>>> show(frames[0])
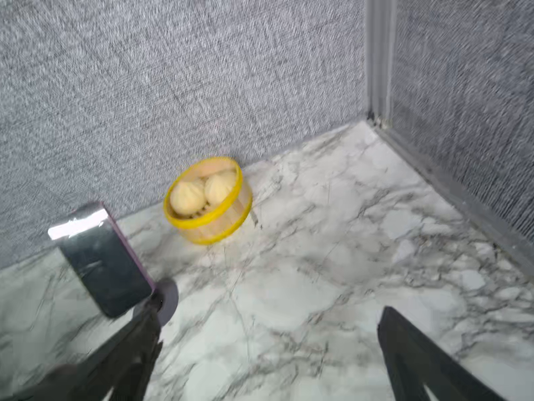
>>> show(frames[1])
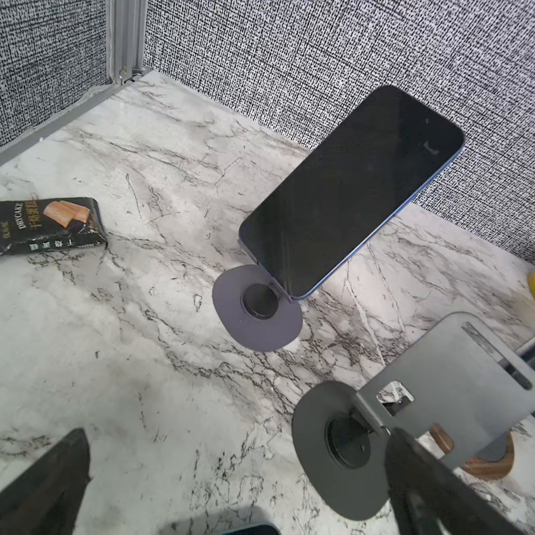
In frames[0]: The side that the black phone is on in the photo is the left.
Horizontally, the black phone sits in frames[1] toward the right.
